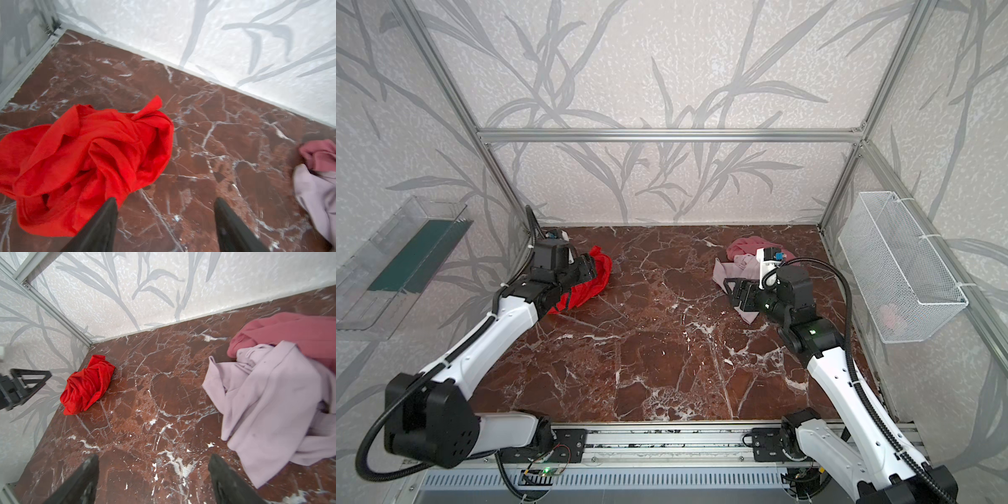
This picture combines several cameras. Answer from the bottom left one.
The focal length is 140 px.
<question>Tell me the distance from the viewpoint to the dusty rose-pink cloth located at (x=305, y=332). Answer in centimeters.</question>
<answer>27.3</answer>
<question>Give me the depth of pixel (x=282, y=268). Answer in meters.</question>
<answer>0.412</answer>
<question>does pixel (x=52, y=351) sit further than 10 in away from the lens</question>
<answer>Yes</answer>
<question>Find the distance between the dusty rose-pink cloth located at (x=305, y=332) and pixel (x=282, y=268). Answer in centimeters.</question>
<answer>24.9</answer>
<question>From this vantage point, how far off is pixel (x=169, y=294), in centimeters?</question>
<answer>52.1</answer>
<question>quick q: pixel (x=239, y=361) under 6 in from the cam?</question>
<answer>No</answer>
